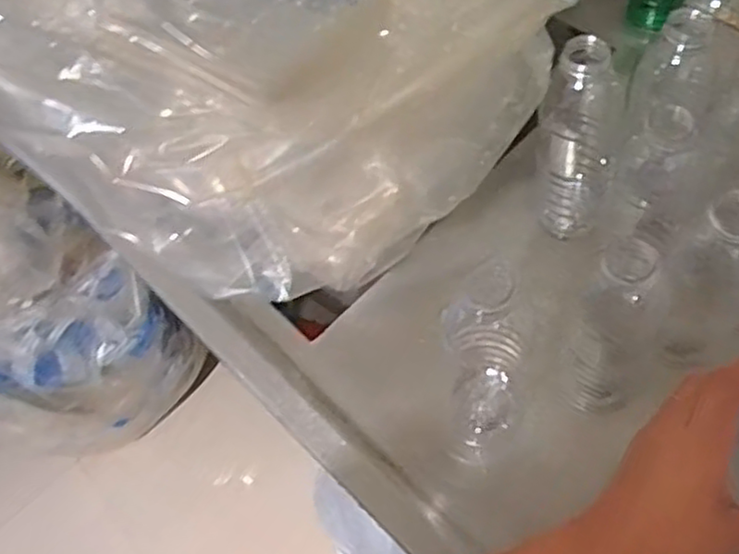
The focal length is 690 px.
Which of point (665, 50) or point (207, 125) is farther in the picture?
point (665, 50)

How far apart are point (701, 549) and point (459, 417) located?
21.8 centimetres

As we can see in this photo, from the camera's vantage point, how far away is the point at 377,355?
1.913 feet

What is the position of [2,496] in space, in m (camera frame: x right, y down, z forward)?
(-0.806, 0.479, 1.708)

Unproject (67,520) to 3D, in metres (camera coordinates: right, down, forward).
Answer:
(-0.694, 0.560, 1.778)

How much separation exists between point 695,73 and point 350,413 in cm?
36.2

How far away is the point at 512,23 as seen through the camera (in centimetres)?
37.7

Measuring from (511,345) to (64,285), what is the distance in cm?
85.7

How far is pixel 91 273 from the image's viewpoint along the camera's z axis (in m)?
1.19

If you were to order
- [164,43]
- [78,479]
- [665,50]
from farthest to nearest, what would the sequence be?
[78,479]
[665,50]
[164,43]

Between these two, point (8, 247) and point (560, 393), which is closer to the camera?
point (560, 393)

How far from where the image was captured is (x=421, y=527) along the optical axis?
537 millimetres

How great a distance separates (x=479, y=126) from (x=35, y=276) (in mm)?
895

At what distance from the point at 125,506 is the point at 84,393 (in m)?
0.71

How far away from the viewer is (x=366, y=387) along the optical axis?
575 mm

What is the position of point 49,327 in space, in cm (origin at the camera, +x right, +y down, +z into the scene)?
(-48.5, 7.2, 114.2)

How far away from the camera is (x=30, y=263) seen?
1079 millimetres

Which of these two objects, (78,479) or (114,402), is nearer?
(114,402)

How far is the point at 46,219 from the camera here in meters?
1.11

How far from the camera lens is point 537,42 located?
415 millimetres

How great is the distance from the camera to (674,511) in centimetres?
36.5

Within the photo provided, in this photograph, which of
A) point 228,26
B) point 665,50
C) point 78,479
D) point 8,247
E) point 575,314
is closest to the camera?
point 228,26

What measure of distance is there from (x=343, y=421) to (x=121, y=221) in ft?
0.74
